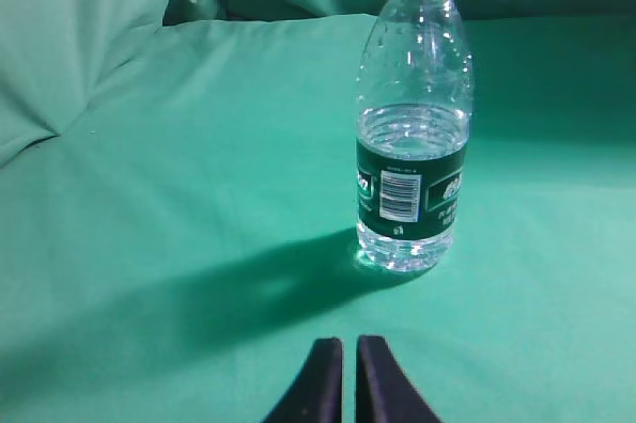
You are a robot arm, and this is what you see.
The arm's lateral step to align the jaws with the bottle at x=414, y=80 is 3.0 centimeters to the right.
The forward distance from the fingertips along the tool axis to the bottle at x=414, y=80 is 15.5 centimeters.
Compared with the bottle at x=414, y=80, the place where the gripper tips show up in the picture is lower.
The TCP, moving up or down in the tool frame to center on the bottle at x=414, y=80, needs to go 5.3 centimeters up.
